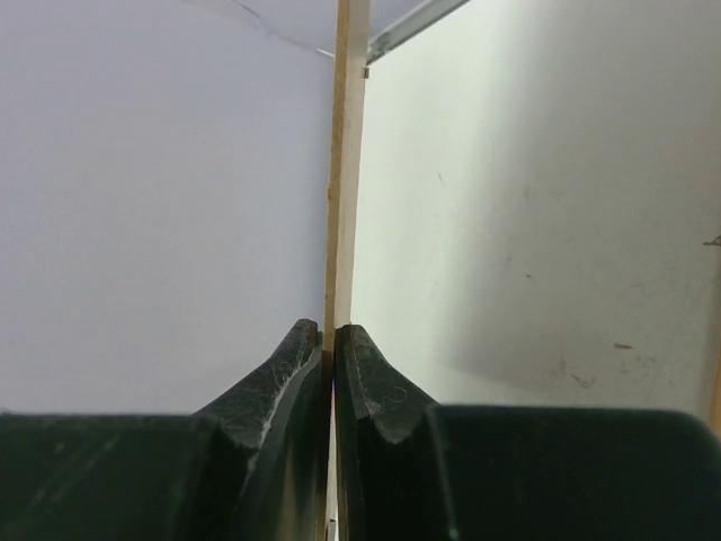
The camera is separated from the surface at (254,96) by 661 mm.
The distance between the camera and the surface at (312,281) comes out to 711 mm.
The real-world distance between the surface at (254,96) and the surface at (566,370) is approximately 517 mm.
